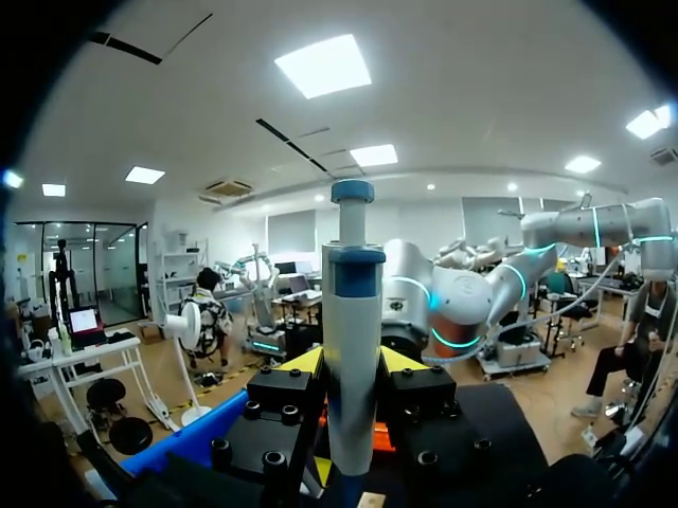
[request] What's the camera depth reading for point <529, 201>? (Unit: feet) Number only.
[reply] 13.8
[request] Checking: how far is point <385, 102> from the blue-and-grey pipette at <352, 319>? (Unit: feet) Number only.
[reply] 7.4
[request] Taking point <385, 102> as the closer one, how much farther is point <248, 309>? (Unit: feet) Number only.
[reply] 8.9
